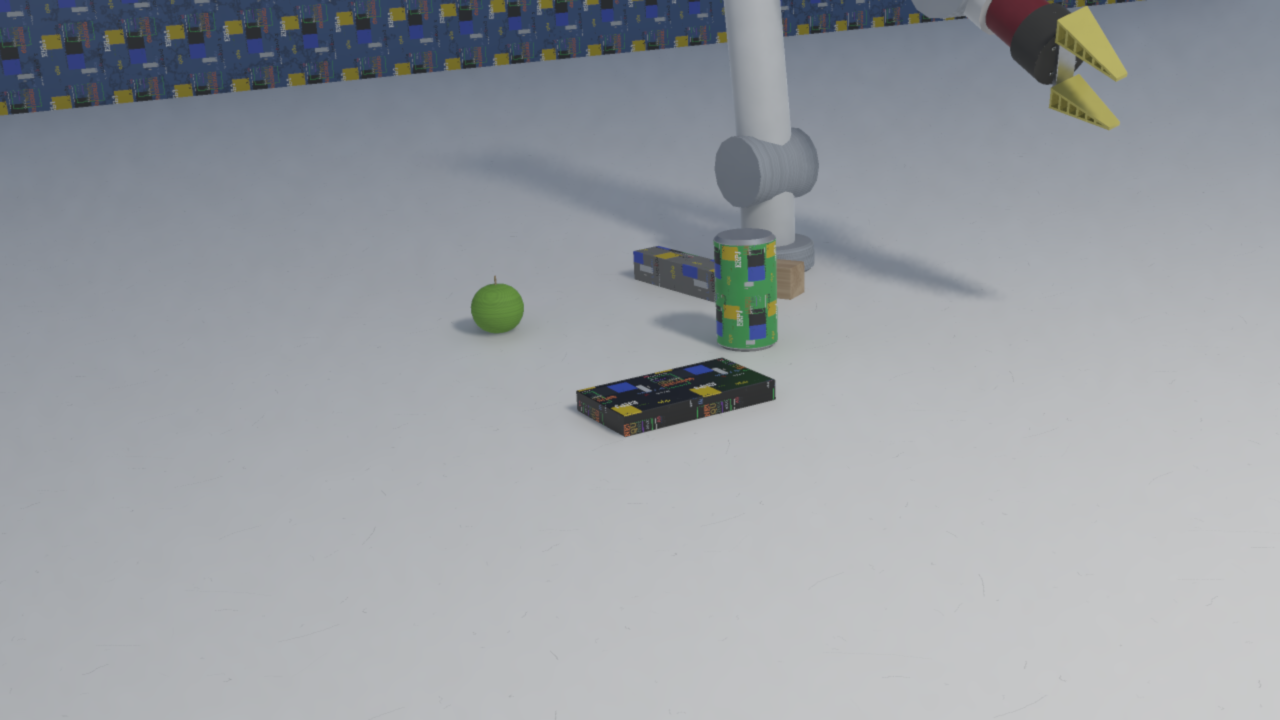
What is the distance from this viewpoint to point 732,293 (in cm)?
153.5

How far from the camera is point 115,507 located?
1.218 m

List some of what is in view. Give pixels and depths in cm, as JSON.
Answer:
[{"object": "box", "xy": [675, 396], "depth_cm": 135.8}, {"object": "can", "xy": [746, 289], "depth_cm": 152.9}]

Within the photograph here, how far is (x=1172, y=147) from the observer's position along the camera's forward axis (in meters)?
2.615

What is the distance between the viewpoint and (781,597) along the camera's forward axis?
1004 mm

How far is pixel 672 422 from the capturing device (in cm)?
134.4

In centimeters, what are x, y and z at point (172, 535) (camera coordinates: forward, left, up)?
(115.6, 37.2, -14.0)

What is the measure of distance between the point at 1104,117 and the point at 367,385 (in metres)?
0.795

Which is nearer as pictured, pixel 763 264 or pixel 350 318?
pixel 763 264

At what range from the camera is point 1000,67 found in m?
3.899

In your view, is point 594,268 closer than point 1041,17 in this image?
No

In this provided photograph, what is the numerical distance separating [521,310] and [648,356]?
0.183 m

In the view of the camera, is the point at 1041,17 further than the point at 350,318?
No

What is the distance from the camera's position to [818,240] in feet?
6.695

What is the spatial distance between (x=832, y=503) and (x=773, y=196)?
75.8cm

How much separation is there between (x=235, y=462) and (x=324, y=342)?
37.5 cm

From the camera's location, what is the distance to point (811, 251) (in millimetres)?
1873

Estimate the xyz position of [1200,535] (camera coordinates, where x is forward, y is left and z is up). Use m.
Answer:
(1.068, -0.411, -0.129)
